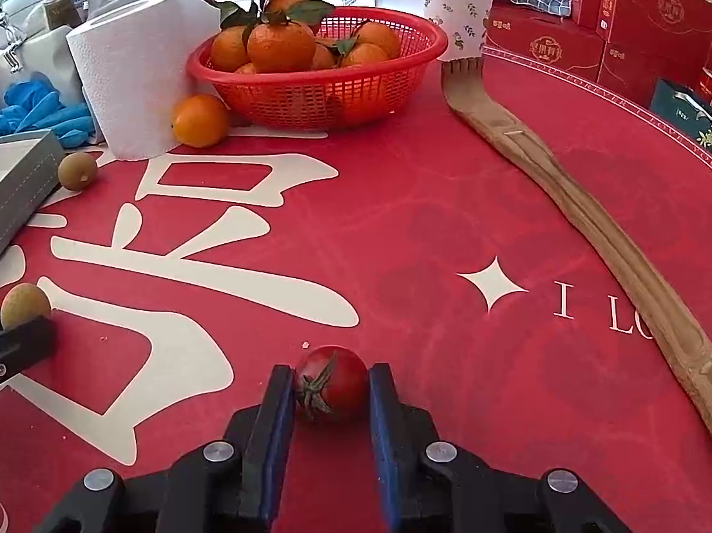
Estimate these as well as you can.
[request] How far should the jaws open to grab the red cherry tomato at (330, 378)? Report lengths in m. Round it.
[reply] 0.02
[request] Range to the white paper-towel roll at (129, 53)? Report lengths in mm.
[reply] 183
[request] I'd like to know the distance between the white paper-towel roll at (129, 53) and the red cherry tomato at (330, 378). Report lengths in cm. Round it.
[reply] 21
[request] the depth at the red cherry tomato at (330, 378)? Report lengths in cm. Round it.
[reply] 11
